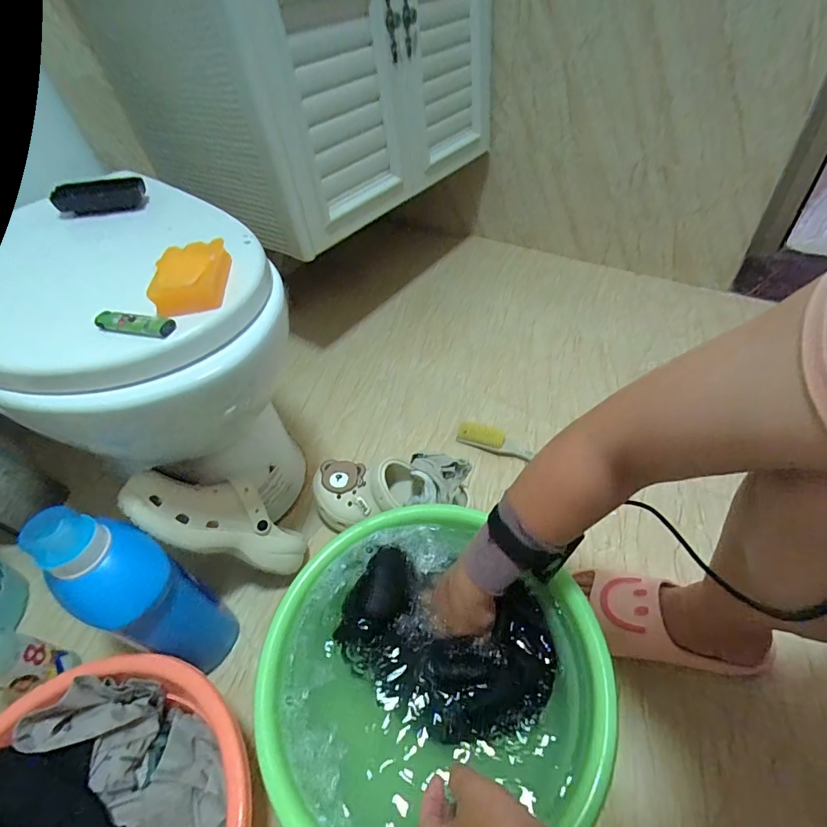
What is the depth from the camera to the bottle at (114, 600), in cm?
52.1
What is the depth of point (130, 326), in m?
0.400
